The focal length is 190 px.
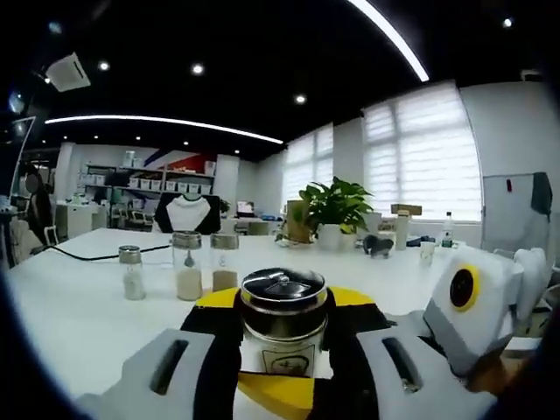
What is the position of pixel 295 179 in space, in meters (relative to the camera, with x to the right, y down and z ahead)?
(0.207, -0.628, 4.039)

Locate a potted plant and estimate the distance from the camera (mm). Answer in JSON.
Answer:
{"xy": [337, 206], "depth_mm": 830}

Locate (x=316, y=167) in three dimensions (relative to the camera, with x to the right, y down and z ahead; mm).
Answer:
(589, -789, 3488)

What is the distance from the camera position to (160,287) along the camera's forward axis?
283mm

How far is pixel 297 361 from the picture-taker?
7.7 cm

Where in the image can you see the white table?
[70, 315]

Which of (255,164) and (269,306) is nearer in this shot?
(269,306)

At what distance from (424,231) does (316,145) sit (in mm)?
2585

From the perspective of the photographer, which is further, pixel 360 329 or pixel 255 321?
pixel 255 321

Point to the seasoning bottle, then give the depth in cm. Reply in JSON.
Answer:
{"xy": [283, 319], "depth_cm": 7.5}

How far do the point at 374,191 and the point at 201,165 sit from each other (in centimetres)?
448.6

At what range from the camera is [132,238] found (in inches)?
24.30

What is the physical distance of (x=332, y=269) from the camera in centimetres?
54.4

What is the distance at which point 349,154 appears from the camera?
277.3 cm

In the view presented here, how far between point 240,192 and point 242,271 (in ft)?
16.54

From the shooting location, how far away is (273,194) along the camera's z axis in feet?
15.75

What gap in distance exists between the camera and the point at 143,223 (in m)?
3.32

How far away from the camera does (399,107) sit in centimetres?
196.2

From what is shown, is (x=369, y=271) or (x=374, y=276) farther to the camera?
(x=369, y=271)

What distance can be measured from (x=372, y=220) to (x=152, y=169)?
5.13 meters
